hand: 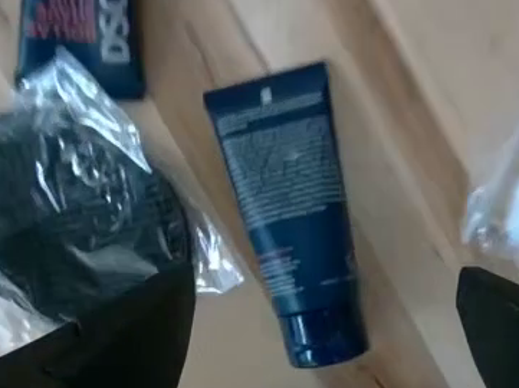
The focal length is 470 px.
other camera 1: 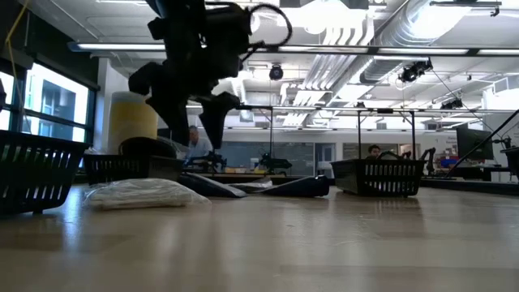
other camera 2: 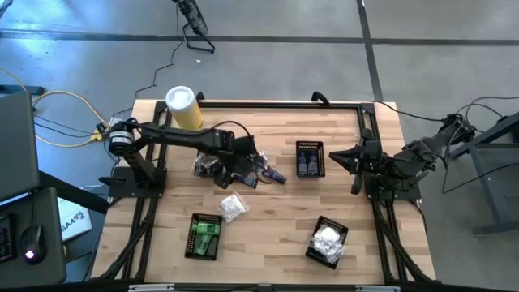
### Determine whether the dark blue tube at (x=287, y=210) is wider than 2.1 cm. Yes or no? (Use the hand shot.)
Yes.

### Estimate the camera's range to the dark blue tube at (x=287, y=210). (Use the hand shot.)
15.4 cm.

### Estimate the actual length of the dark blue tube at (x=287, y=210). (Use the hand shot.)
10.2 cm.

